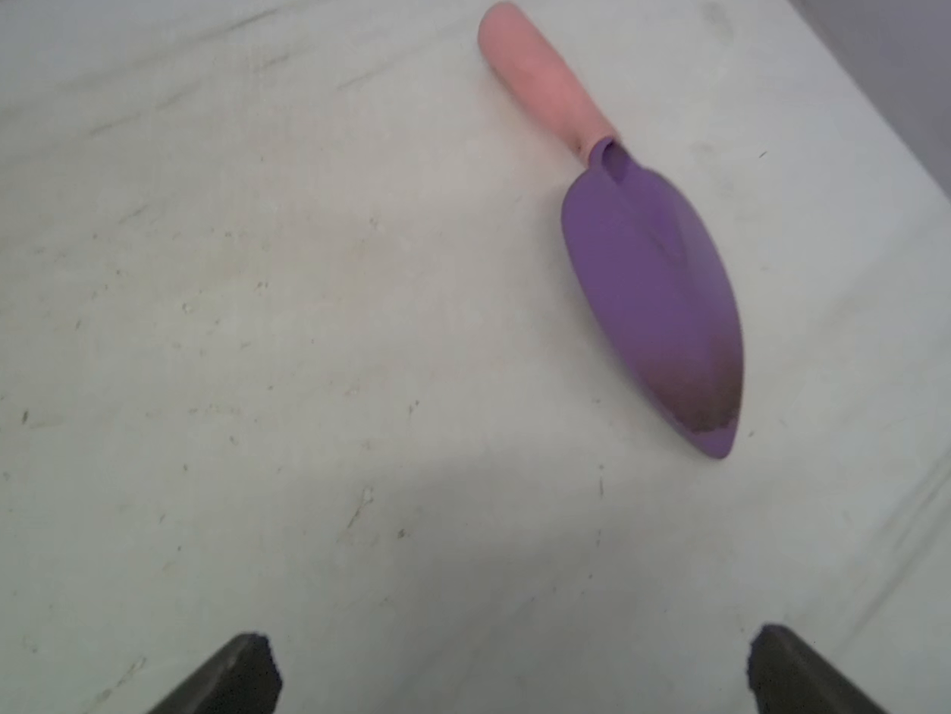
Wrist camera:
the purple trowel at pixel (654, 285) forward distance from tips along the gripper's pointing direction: 10.6 centimetres
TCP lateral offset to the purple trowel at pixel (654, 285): right: 4.9 centimetres
